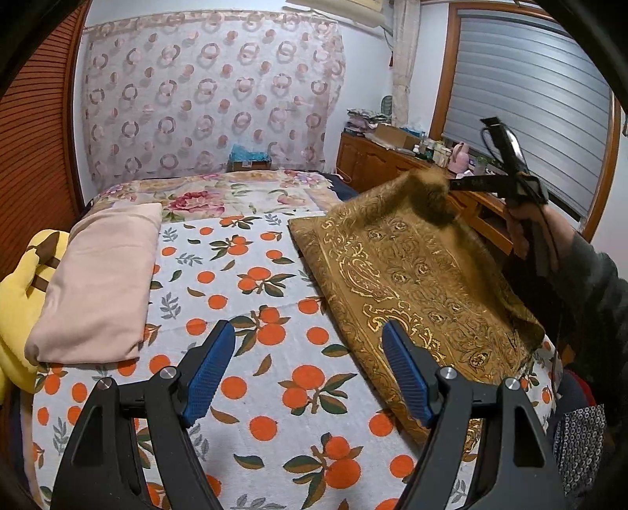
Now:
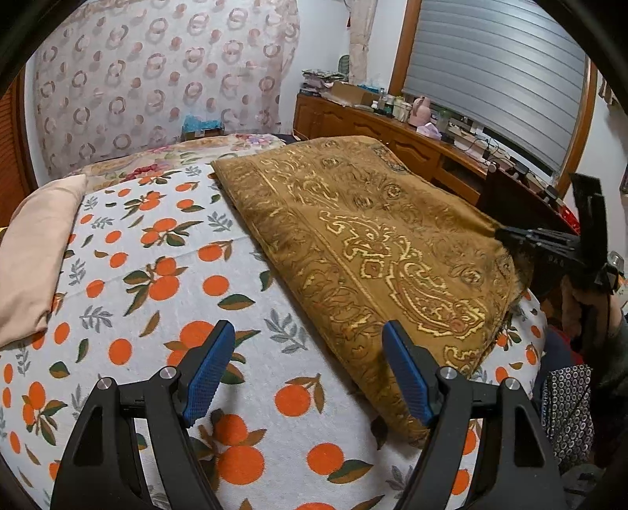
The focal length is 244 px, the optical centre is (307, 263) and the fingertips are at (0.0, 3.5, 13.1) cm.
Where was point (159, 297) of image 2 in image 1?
[268, 342]
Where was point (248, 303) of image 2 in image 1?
[345, 352]
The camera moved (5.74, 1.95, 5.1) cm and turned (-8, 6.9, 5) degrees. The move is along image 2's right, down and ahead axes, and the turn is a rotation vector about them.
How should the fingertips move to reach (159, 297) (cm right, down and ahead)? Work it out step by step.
Match in image 1: (268, 342)
Lens distortion: too large to triangulate
Estimated depth ≈ 15.9 cm
Right of the camera ≈ -11.3 cm
Down from the camera ≈ 2.6 cm
From the fingertips = (right, down, depth) − fingertips = (-11.3, 2.6, 15.9) − (0.0, 3.5, 13.1) = (-11.3, -0.9, 2.8) cm
If I closed now, would that point be between the fingertips? no
